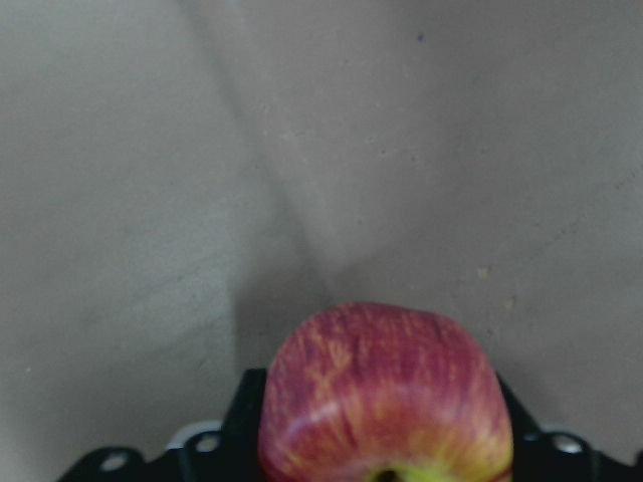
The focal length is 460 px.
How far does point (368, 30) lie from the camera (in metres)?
0.14

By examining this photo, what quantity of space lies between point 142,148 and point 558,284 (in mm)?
136

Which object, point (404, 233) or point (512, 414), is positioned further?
point (404, 233)

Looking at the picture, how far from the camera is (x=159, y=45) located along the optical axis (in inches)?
5.43

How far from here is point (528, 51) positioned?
5.44 inches

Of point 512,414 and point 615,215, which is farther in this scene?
point 615,215

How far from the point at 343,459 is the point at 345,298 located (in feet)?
0.19

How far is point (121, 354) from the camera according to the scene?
5.85 inches

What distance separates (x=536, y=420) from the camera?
0.428 feet

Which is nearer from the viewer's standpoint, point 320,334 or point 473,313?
point 320,334

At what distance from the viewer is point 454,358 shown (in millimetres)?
103

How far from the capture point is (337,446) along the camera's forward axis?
0.311 feet

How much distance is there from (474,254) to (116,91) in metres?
0.12

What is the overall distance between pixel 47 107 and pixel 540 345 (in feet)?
0.56

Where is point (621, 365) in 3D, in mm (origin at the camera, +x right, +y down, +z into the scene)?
(95, 40, 149)

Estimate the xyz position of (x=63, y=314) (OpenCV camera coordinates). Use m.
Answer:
(-0.083, 0.024, 0.147)

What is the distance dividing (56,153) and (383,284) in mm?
108

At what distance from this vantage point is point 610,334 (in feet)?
0.48

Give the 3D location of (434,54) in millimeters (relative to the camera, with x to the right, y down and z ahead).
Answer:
(32, -55, 138)

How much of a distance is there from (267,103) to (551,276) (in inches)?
4.04

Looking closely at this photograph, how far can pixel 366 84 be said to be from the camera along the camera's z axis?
139 millimetres
